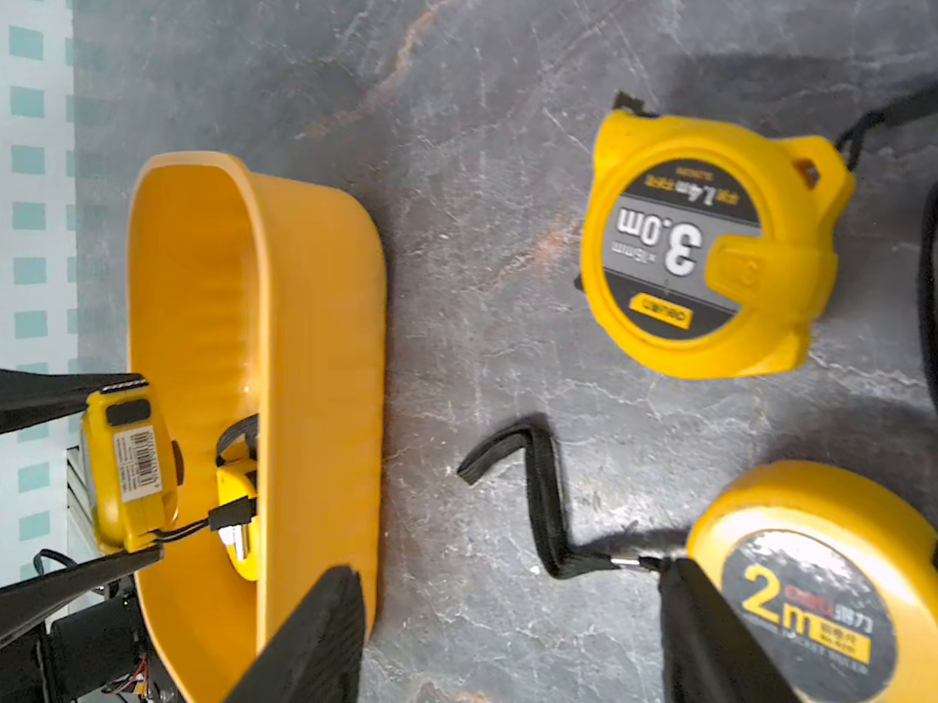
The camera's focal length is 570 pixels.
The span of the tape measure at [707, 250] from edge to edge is 5.9cm.
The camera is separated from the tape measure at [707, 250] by 13.1cm.
